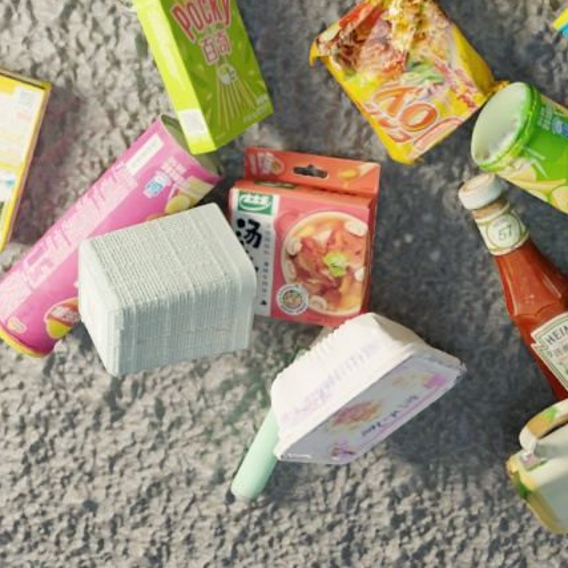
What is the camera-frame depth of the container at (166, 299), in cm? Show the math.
Edge pixels: (79, 313), (254, 269)
Real size across the line of sight ≈ 13.5 cm
Apparent size = √((254 - 79)² + (313 - 269)²) = 180 px
Focal length ≈ 1220 px
Depth = focal length · real size / apparent size = 1220 · 13.5 / 180 = 91.5 cm
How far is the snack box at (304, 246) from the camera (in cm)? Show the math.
Edge pixels: (303, 152), (304, 323)
Real size across the line of sight ≈ 13.5 cm
Apparent size = √((304 - 303)² + (323 - 152)²) = 171 px
Depth = focal length · real size / apparent size = 1220 · 13.5 / 171 = 96.3 cm
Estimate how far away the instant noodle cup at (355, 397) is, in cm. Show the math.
Edge pixels: (276, 456), (427, 343)
Real size across the line of sight ≈ 14.8 cm
Apparent size = √((427 - 276)² + (456 - 343)²) = 189 px
Depth = focal length · real size / apparent size = 1220 · 14.8 / 189 = 95.5 cm
